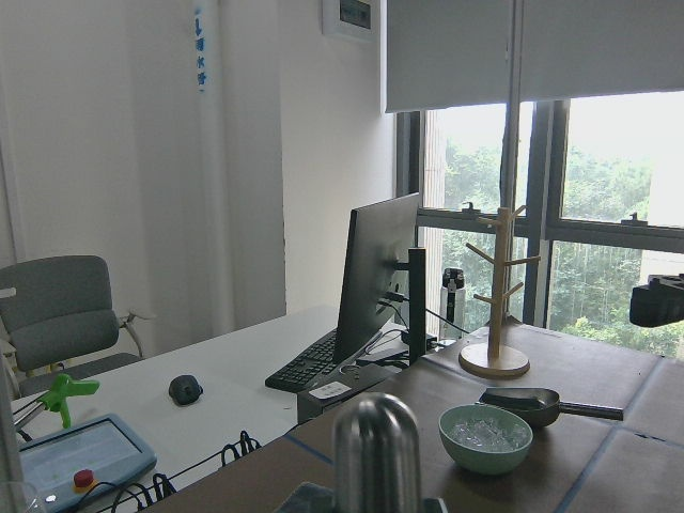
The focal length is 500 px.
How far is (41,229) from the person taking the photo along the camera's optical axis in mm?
2277

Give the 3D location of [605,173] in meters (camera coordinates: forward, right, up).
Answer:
(2.543, 1.346, 0.439)

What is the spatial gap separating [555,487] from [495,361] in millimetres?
407

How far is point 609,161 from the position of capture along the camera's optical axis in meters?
2.521

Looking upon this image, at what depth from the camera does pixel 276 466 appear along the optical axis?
0.739 m

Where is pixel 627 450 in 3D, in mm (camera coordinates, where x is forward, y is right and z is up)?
(774, 446, -299)

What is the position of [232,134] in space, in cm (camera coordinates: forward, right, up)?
(259.8, -57.5, 65.5)

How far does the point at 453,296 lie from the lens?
1.401 meters

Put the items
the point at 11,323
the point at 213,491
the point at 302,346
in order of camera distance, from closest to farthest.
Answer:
the point at 213,491 < the point at 302,346 < the point at 11,323

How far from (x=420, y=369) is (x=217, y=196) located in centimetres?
187.1

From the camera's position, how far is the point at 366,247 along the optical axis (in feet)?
3.378

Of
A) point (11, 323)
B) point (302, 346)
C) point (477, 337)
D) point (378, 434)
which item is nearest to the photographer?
point (378, 434)

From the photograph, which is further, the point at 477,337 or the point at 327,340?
the point at 327,340

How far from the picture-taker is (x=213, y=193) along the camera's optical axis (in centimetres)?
264.8

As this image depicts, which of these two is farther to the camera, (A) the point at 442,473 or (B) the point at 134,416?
(B) the point at 134,416

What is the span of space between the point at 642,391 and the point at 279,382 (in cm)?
78.6

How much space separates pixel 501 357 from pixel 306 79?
6.103ft

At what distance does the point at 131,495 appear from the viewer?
78.5cm

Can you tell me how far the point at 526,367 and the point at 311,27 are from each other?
2.058m

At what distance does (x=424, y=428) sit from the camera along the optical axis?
841mm

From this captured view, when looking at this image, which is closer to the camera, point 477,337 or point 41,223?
point 477,337

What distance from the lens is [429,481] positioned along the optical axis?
2.302ft

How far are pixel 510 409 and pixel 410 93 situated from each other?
2.372 m
